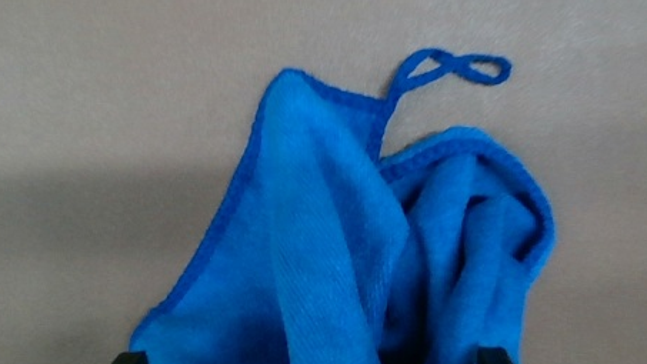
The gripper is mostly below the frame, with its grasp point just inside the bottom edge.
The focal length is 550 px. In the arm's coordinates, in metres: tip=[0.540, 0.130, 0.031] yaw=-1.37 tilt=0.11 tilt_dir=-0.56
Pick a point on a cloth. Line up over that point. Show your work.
Cloth: pixel (352, 274)
Spot straight below the gripper: (314, 360)
Offset right in the picture ≈ 0.010 m
Offset up in the picture ≈ 0.030 m
Picture right, in the arm's axes = (cos(yaw), sin(yaw)) = (cos(-1.37), sin(-1.37)) = (0.199, -0.980)
Picture up, in the arm's axes = (-sin(yaw), cos(yaw)) = (0.980, 0.199)
Move = offset right × picture right + offset up × picture up = 0.010 × (0.199, -0.980) + 0.030 × (0.980, 0.199) = (0.031, -0.004) m
Goal = tip + move = (0.540, 0.130) + (0.031, -0.004) = (0.571, 0.126) m
Length of the move = √(0.031² + (-0.004)²) = 0.031 m
Lined up to begin with (within 0.02 m)? 0.031 ≥ 0.02, so no
